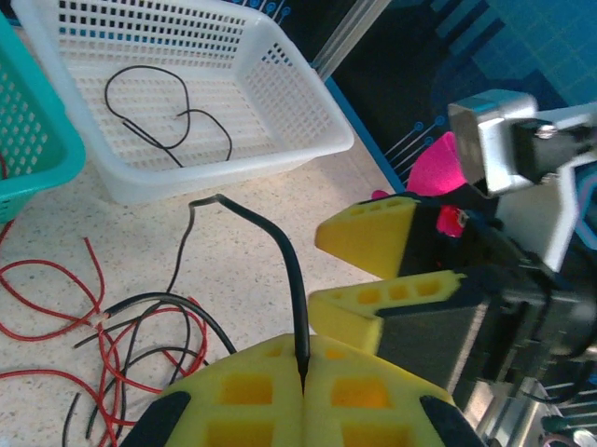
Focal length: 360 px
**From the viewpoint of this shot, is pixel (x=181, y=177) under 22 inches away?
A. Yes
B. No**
A

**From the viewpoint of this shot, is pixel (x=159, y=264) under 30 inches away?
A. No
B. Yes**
B

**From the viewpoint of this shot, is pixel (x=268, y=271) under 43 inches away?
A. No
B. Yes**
B

